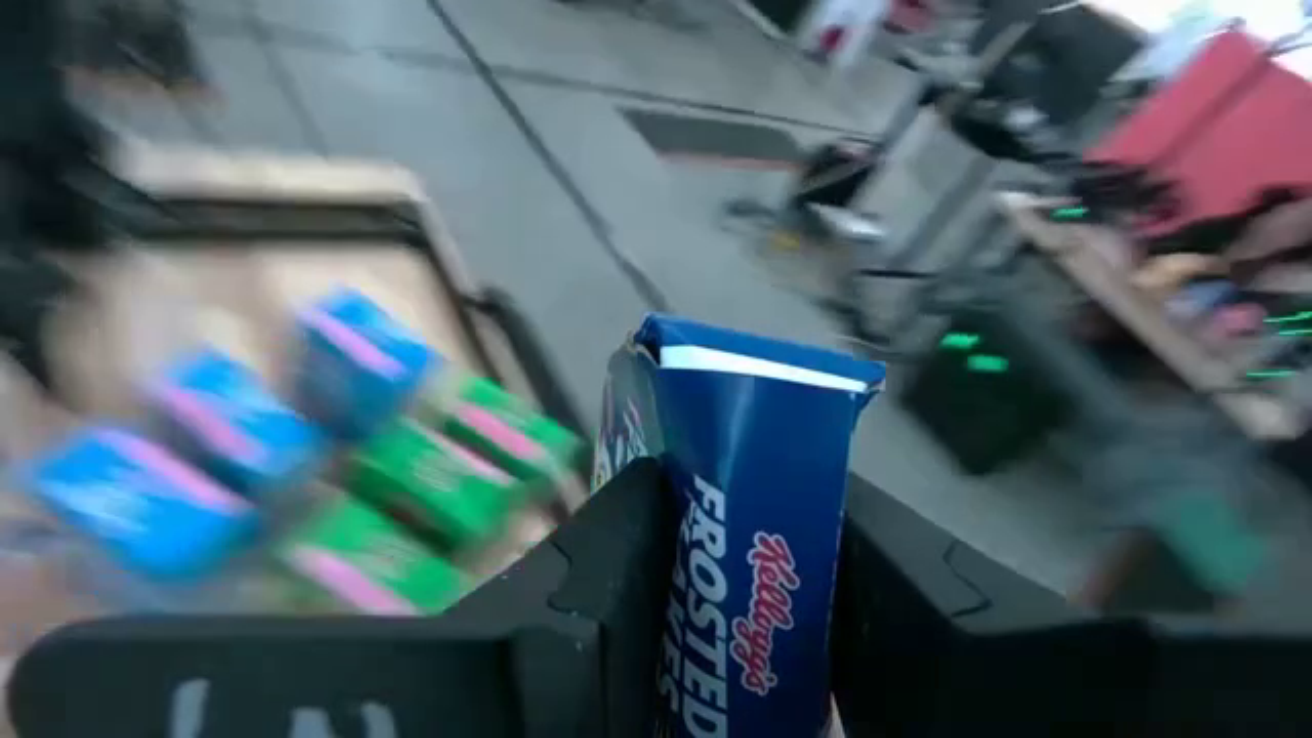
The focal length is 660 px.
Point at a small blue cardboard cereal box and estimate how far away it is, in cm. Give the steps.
Position in the image: (365, 361)
Opposite edges: (302, 327), (402, 405)
Apparent size = sqrt((402 - 302)**2 + (405 - 327)**2) = 127 px
Physical size ~ 7.4 cm
Depth = focal length * physical size / apparent size = 660 * 7.4 / 127 = 38.5 cm
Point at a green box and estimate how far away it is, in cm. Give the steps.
Position in the image: (417, 474)
Opposite edges: (368, 447), (503, 525)
Apparent size = sqrt((503 - 368)**2 + (525 - 447)**2) = 156 px
Physical size ~ 8.0 cm
Depth = focal length * physical size / apparent size = 660 * 8.0 / 156 = 33.8 cm
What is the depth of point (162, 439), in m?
0.30
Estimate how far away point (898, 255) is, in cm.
347.6
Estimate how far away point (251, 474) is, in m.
0.30
